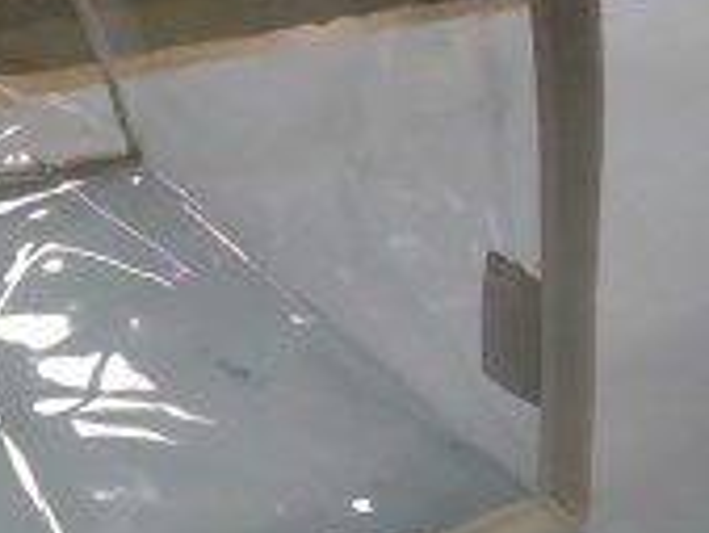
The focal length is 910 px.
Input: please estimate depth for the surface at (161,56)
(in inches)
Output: Maybe 13.5 inches.
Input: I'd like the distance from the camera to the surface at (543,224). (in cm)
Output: The surface at (543,224) sits about 17.9 centimetres away.
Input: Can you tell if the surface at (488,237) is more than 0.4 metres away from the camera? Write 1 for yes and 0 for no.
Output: 0
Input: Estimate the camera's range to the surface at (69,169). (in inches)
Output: 14.6 inches, roughly.
